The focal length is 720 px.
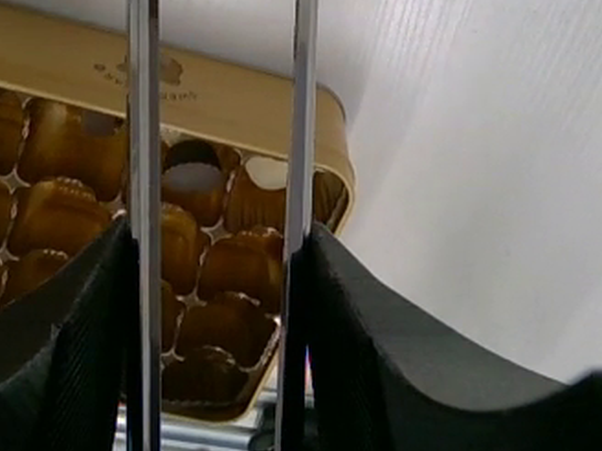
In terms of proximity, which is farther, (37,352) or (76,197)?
(76,197)

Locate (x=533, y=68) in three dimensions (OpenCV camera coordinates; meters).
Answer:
(0.100, -0.068, 0.315)

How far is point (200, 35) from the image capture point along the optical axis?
297 millimetres

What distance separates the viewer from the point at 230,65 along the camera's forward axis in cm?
30.4

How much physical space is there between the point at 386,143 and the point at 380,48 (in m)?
0.051

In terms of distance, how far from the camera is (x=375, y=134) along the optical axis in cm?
33.5

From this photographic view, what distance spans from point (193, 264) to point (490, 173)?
0.486 feet

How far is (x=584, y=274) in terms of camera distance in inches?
15.80

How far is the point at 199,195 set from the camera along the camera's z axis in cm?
30.1

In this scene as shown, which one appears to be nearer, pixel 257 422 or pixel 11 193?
pixel 11 193

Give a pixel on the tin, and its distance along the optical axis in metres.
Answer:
[8, 61], 0.254 metres

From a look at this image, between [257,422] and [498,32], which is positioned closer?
[498,32]

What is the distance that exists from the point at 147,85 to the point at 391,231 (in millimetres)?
255

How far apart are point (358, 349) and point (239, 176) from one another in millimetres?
215

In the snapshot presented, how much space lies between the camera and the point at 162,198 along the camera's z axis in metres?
0.299

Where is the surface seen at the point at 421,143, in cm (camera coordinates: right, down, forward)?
(5.6, -3.8, 34.0)

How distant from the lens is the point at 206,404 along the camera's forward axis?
0.391 metres

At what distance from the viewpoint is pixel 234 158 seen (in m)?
0.287
